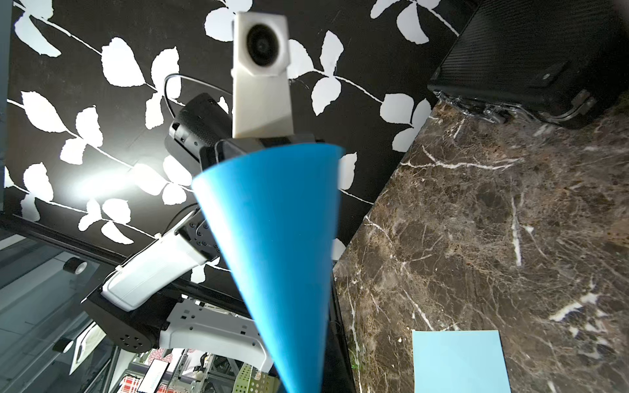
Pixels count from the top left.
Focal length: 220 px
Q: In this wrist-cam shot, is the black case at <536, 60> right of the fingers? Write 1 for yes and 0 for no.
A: 1
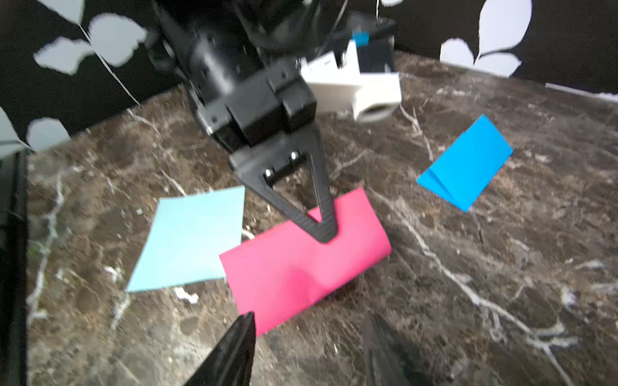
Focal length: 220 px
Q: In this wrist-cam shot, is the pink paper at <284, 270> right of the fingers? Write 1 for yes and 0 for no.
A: 0
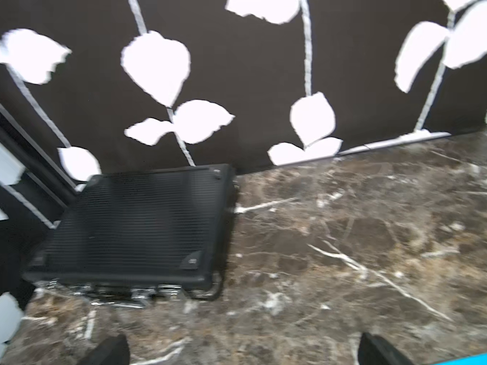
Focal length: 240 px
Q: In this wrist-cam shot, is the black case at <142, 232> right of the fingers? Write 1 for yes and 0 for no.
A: 0
